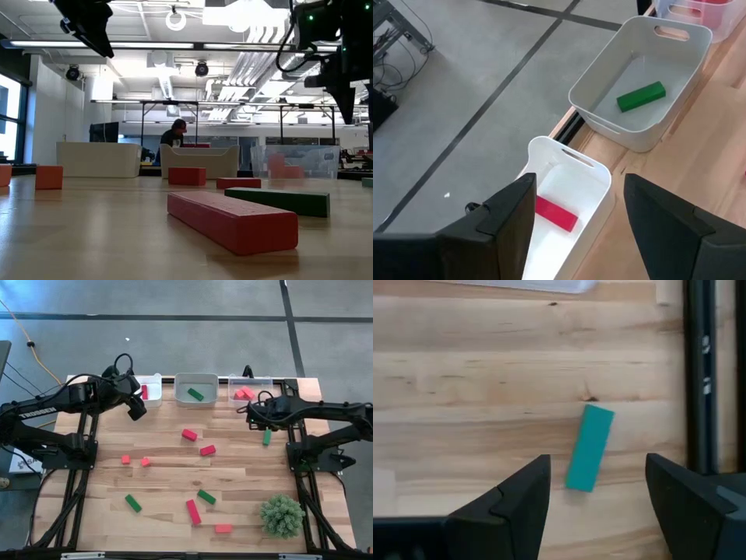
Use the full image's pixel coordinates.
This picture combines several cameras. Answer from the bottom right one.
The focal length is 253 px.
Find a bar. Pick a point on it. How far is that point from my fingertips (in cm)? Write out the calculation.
Where the fingertips would meet: at (602, 463), depth ≈ 10.9 cm
Bar: at (589, 448), depth ≈ 21.5 cm
Forward = object depth - fingertip depth = 21.5 - 10.9 = 10.6 cm
Right of the fingertips ≈ -0.1 cm
Down from the fingertips ≈ 0.5 cm
Distance = sqrt(forward^2 + right^2 + down^2) = sqrt(10.6^2 + (-0.1)^2 + 0.5^2) = 10.6 cm
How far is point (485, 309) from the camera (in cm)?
21.8
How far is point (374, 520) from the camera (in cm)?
3.6
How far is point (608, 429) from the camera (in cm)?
21.9
